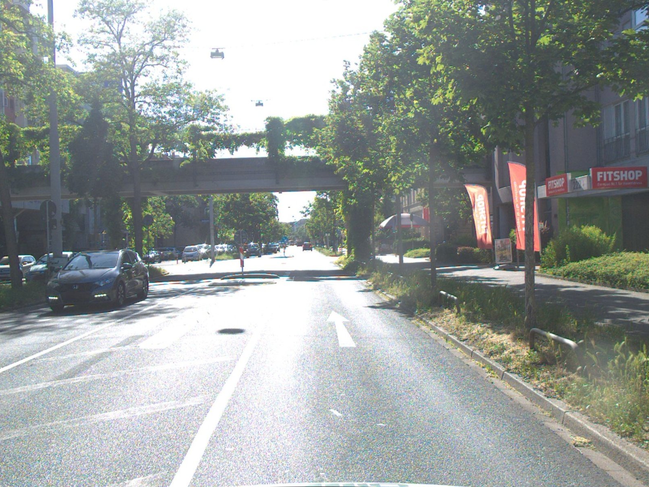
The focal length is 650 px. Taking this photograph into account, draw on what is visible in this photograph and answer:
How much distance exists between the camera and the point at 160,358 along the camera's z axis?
8.82m

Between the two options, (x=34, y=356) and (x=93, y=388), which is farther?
(x=34, y=356)

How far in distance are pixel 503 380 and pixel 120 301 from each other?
12.3m

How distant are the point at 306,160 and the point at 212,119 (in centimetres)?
748

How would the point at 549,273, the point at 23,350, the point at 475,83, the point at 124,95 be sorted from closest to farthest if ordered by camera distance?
the point at 475,83
the point at 23,350
the point at 549,273
the point at 124,95

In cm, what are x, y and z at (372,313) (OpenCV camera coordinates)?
(102, 143, 1403)

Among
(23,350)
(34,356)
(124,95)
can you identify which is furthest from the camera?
(124,95)

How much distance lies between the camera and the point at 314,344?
9907mm

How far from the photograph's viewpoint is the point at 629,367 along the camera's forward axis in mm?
5747

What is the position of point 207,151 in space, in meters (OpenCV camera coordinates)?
(-7.71, -5.80, 43.21)

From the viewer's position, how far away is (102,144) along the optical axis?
2791cm

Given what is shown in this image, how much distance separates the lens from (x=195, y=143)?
38.3 metres

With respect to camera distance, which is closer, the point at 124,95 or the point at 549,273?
the point at 549,273

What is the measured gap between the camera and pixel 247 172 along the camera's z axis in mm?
38874

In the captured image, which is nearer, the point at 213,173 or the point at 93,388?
the point at 93,388

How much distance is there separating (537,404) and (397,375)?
1.88m

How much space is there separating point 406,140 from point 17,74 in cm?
937

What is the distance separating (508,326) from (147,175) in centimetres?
3172

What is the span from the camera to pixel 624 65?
27.1 feet

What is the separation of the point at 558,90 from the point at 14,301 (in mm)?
15114

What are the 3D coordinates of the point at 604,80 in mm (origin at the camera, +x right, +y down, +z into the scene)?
(3612, -1998, 8433)

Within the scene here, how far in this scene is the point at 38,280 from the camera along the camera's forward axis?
24.0m

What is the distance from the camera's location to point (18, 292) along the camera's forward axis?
19.5 metres
